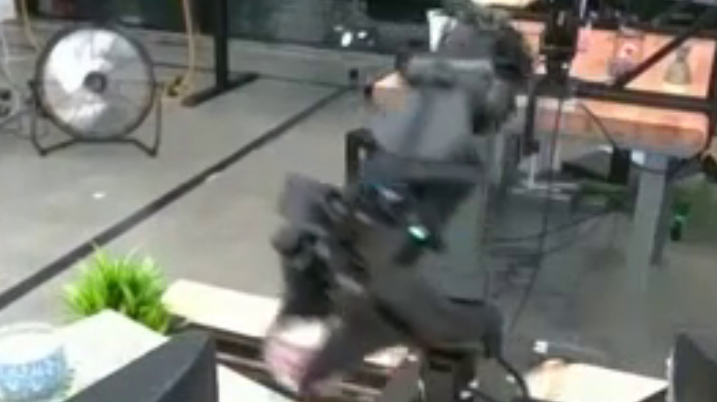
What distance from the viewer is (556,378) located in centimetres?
103.6

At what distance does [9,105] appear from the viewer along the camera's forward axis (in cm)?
384.2

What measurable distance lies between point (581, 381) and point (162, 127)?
3.079 m

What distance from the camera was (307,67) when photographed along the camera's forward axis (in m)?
4.583

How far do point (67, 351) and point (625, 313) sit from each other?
2079 millimetres

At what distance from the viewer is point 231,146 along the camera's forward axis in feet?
12.037

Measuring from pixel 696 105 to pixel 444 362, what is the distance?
131.8 cm

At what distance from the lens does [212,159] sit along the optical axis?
137.38 inches

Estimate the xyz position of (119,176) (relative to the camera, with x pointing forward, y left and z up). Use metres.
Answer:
(3.269, 0.877, 0.088)

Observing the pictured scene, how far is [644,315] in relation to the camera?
2496mm

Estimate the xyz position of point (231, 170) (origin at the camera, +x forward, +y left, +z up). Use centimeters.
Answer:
(339.7, 48.3, 11.2)

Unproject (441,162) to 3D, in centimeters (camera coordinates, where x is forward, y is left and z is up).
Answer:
(59.1, -5.6, 2.5)

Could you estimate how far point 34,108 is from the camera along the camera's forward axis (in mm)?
3665

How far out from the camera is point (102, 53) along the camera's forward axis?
3658 millimetres

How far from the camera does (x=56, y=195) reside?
3048 millimetres
